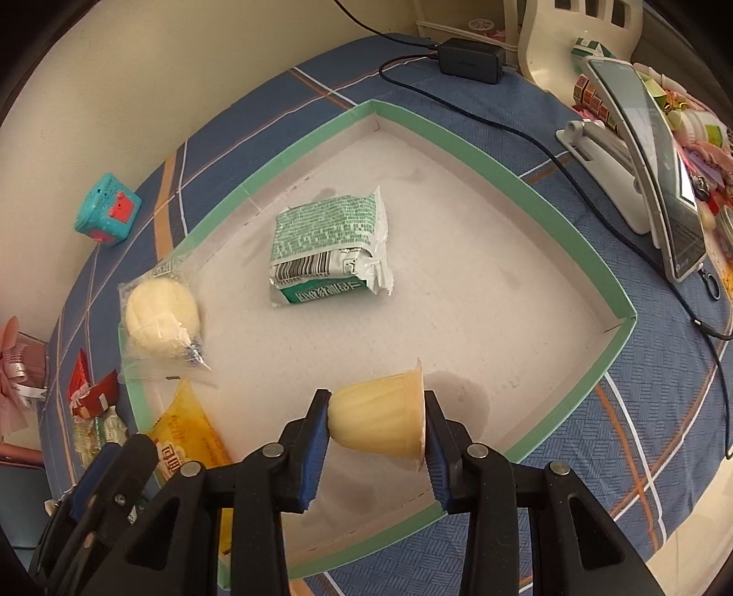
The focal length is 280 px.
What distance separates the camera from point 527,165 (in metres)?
0.157

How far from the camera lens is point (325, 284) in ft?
0.471

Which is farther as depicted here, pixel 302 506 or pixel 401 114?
pixel 401 114

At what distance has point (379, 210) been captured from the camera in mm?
146

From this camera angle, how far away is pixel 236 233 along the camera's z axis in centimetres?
19.6

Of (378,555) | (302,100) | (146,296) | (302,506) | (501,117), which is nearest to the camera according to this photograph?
(302,506)

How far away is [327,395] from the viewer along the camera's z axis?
11.1cm

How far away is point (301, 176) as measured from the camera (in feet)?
0.635

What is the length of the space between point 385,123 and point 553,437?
0.241 metres

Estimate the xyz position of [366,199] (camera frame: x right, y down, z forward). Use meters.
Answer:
(-0.003, -0.065, 0.140)

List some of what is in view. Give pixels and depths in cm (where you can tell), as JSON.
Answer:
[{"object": "pale yellow jelly cup", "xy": [380, 422], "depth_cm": 9.5}, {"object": "green packet", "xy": [330, 248], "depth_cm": 13.5}, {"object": "stand", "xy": [608, 177]}, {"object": "clear-wrapped white bun", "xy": [161, 317]}, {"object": "teal box", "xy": [108, 211]}, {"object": "yellow snack packet", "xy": [188, 436], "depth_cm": 12.5}]

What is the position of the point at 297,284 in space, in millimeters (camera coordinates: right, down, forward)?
(-39, -20, 143)

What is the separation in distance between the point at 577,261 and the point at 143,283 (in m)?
0.263

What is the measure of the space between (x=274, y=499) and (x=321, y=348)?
0.098m

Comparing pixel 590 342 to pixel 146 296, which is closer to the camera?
pixel 590 342

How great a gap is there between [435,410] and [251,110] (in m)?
0.389

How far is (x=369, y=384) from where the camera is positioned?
4.21 inches

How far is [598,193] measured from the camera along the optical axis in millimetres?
140
